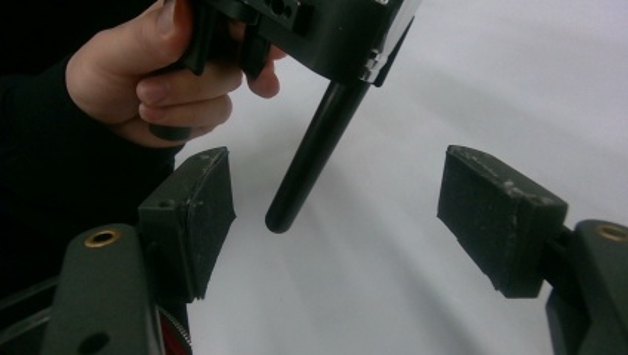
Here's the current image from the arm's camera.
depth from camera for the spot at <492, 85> roughly 22.7 centimeters
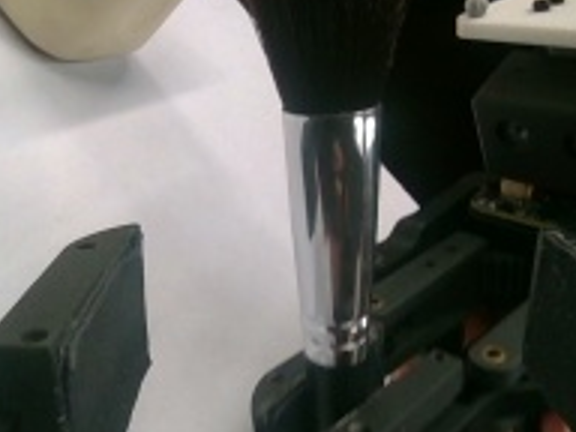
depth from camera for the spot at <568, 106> roughly 17.6 centimeters
